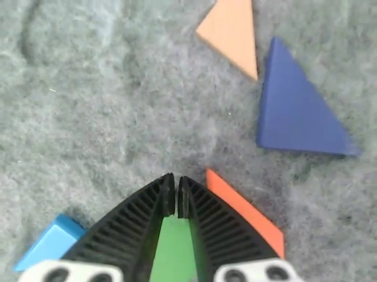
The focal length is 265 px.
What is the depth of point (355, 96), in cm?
12.4
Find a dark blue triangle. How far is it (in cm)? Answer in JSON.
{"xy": [294, 109], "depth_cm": 11.9}
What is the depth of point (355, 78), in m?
0.123
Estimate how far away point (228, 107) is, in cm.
12.5
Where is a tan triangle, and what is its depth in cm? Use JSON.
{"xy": [230, 32], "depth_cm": 11.3}
